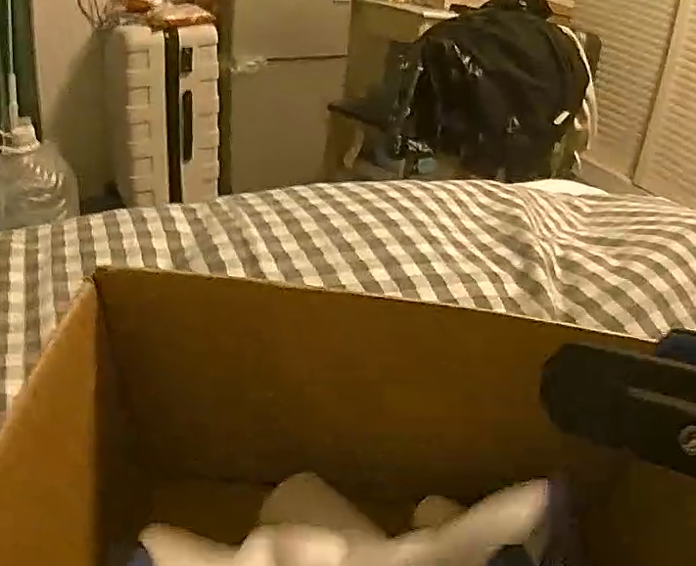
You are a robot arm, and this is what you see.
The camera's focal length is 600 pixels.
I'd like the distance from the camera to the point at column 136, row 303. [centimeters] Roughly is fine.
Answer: 19 centimeters
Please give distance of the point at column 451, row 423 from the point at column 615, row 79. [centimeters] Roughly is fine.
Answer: 268 centimeters
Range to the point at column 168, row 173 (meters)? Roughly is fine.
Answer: 1.71 meters
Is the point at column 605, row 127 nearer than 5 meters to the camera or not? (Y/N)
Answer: Y
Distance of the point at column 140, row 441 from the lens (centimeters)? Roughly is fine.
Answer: 22 centimeters
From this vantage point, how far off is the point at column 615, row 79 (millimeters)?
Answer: 2417 millimeters
